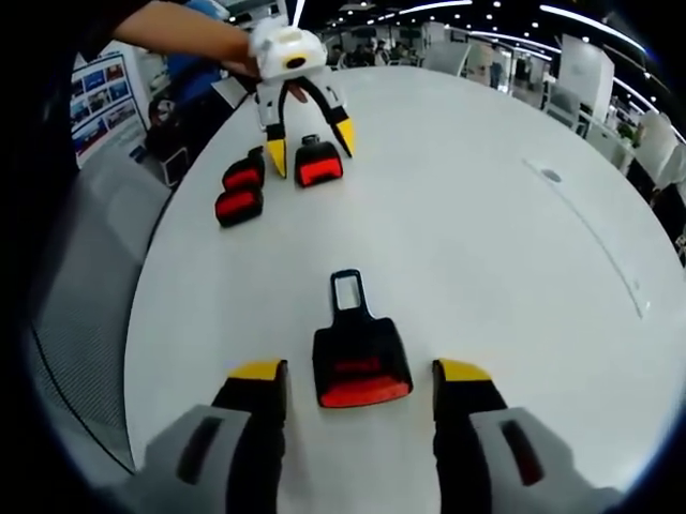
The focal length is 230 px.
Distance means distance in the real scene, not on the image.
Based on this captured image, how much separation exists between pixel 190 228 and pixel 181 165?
1774mm

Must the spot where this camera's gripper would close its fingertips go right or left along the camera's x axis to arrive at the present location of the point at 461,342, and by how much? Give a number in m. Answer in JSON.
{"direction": "right", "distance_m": 0.068}

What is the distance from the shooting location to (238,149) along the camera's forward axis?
36.8 cm

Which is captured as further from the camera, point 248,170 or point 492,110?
point 492,110

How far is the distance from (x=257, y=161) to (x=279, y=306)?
0.203 metres

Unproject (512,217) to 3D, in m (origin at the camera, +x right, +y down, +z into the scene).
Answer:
(0.166, -0.045, 0.187)

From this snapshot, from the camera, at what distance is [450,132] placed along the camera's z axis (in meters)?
0.314

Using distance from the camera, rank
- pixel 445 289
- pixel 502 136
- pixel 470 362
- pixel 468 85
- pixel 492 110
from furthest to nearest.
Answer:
pixel 468 85
pixel 492 110
pixel 502 136
pixel 445 289
pixel 470 362

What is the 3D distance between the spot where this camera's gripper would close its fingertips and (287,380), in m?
0.048

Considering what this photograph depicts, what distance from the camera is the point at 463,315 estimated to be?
0.140m

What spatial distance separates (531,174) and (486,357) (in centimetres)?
28.3

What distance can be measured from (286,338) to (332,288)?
48 millimetres

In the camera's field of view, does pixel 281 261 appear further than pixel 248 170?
No

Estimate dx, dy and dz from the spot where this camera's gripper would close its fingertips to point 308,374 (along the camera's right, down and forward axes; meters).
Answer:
(-0.032, 0.010, 0.004)

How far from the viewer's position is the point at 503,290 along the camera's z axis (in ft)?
0.476

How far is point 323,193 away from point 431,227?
0.389 feet

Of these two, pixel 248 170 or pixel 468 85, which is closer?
pixel 248 170

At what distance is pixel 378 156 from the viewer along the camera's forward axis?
0.270m

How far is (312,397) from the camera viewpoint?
0.120m

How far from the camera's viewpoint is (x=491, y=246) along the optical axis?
6.69 inches

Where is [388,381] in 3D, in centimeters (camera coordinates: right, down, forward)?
(1.8, 5.8, 9.7)

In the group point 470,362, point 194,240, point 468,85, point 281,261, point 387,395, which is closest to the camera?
point 387,395

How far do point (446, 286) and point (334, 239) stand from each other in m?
0.099

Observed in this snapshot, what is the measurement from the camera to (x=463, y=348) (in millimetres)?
127

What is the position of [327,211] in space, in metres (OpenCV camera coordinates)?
(-0.023, -0.049, 0.215)

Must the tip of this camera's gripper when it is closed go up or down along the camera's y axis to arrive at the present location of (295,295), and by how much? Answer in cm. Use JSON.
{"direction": "up", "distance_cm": 3.7}

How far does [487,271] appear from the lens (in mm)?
157
